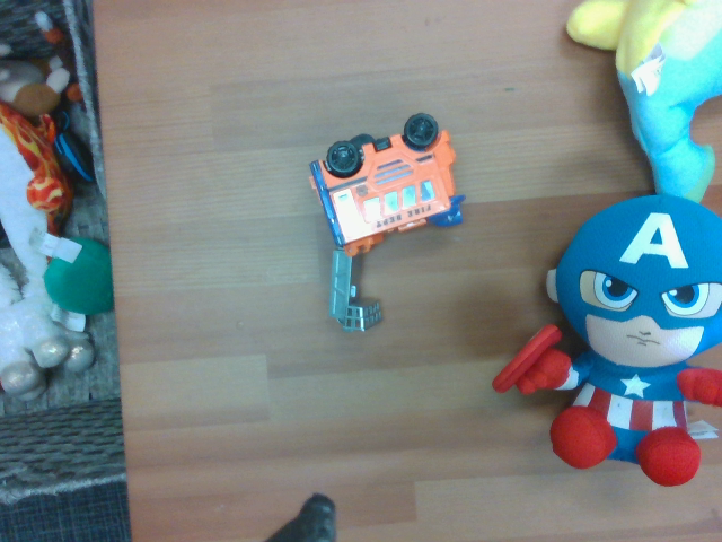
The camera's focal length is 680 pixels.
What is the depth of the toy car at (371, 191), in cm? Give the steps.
Actual span: about 7.6 cm
Opposite edges: (324, 208), (453, 163)
Span in the image = sqrt((453 - 324)^2 + (208 - 163)^2) = 137 px
Distance = focal length * actual span / span in the image = 680 * 7.6 / 137 = 37.7 cm
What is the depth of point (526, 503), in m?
0.410
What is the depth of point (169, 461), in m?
0.411
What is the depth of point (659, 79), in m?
0.362
